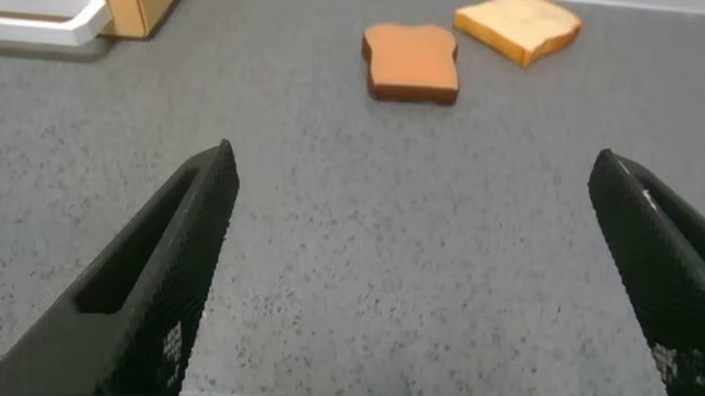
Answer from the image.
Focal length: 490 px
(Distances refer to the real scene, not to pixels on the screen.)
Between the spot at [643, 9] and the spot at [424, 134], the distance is 17 inches.
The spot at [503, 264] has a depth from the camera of 13 inches.
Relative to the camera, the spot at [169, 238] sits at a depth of 4 inches.
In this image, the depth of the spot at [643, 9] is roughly 25 inches.
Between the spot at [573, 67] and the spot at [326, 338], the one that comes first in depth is the spot at [326, 338].
